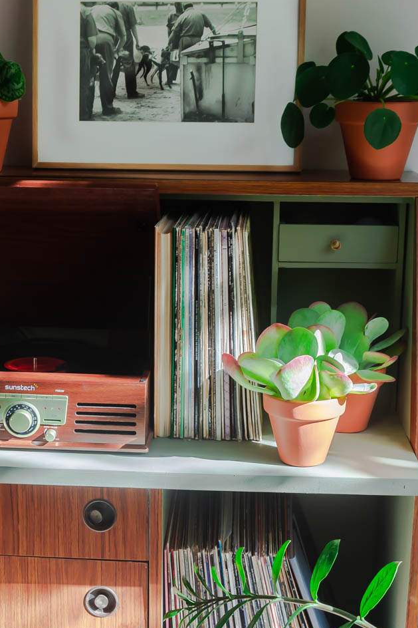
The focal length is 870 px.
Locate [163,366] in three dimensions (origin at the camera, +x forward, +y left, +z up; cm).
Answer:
(133, 7, -8)

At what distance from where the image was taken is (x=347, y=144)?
136 cm

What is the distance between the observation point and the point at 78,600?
4.30ft

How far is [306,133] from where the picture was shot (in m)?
1.57

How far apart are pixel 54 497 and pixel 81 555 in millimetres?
99

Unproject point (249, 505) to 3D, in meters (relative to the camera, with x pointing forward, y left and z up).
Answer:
(1.54, -0.07, -0.34)

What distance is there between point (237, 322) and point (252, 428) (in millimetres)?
168

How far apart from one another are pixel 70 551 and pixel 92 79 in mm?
782

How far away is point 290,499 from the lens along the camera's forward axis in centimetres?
157

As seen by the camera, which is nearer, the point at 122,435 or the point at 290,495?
the point at 122,435

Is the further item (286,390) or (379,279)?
(379,279)

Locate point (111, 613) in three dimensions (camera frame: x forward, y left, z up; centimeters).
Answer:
(131, 15, -46)

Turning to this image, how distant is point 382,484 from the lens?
4.00 ft

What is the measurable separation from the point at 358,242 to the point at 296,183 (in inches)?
6.5

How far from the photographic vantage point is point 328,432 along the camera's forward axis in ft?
4.05

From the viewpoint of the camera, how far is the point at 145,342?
152cm

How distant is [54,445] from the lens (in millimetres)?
1275

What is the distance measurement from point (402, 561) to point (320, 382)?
0.33m

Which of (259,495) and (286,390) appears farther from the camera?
(259,495)

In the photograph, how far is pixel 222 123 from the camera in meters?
1.49

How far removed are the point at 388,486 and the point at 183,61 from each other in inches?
30.5
